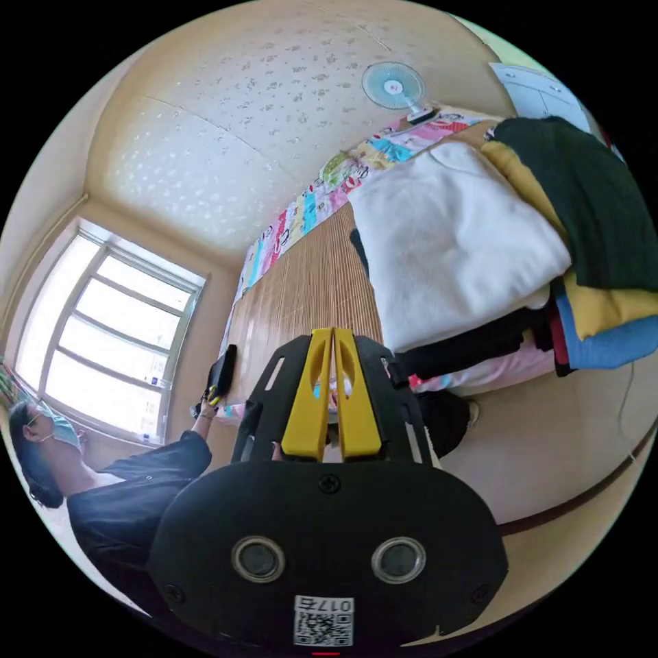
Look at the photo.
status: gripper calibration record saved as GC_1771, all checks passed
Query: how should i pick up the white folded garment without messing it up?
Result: slide in under the fold or grip the folded edge gently, then lift it slowly and keep it level so it stays folded.
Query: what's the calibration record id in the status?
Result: GC_1771
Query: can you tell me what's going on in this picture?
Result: it's a fisheye view of a bedroom with a black and yellow gripper in front of a bed that has a slatted mat and stacks of folded clothes, plus a fan on the far side and a person in a face mask near a window.
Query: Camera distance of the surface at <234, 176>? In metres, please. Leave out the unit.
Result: 1.49
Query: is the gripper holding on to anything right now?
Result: no, its yellow jaws look closed together with nothing between them.
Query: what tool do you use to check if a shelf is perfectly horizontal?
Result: a spirit level
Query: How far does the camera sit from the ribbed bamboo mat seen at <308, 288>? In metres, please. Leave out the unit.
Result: 0.96
